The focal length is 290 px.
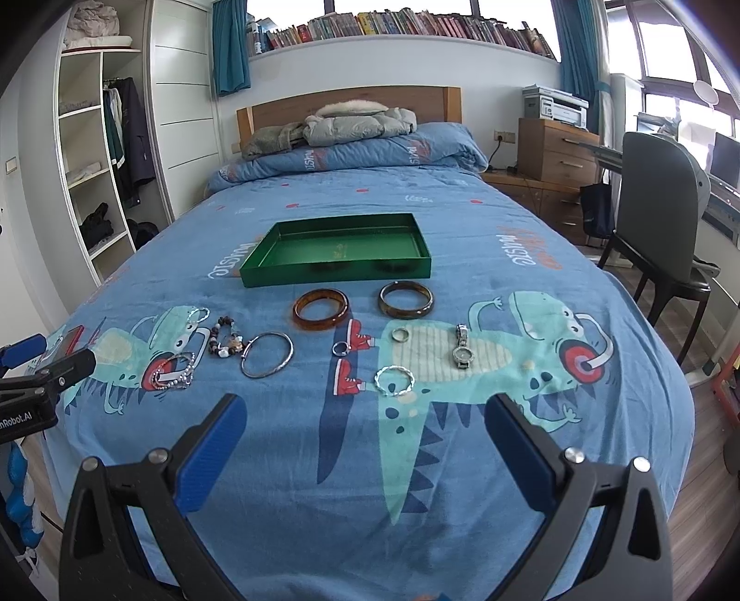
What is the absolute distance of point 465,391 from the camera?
26.2cm

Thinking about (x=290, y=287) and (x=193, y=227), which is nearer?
(x=290, y=287)

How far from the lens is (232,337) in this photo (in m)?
0.351

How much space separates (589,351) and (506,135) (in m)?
1.998

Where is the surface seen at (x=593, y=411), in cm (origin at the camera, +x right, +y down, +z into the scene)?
(23.4, 10.3, 20.9)

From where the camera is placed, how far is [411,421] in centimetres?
24.3

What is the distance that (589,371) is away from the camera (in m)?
0.248

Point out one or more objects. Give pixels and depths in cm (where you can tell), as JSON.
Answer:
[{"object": "red phone", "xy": [71, 337]}, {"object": "amber resin bangle", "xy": [320, 309]}, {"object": "shallow green metal tray", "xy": [335, 272], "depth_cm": 41.9}]

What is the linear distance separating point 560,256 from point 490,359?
35.7 centimetres

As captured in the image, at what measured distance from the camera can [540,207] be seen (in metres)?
1.502

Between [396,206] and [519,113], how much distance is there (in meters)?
1.685

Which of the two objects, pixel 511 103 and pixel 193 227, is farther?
pixel 511 103

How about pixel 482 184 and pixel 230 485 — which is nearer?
pixel 230 485

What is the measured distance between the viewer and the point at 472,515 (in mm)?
175

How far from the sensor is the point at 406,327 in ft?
1.119

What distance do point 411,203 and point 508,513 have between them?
30.21 inches

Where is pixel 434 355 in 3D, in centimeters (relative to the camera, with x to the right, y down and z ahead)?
(7.6, 5.0, 30.8)

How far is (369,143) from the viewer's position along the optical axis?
130.2 cm
